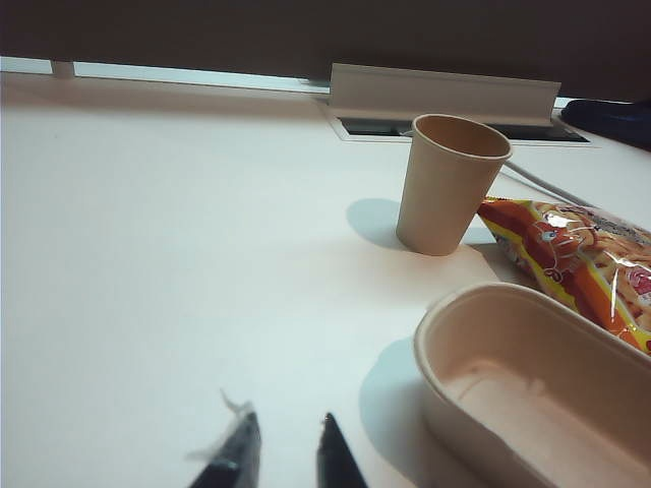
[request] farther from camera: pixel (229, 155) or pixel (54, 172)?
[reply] pixel (229, 155)
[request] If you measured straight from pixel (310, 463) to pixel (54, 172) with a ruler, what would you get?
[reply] 31.9 cm
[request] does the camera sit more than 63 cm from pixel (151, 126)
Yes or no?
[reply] no
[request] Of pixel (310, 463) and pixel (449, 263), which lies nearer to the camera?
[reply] pixel (310, 463)
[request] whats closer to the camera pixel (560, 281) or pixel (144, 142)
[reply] pixel (560, 281)
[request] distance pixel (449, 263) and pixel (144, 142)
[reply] 30.8 cm
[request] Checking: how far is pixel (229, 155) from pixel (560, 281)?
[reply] 31.7 cm
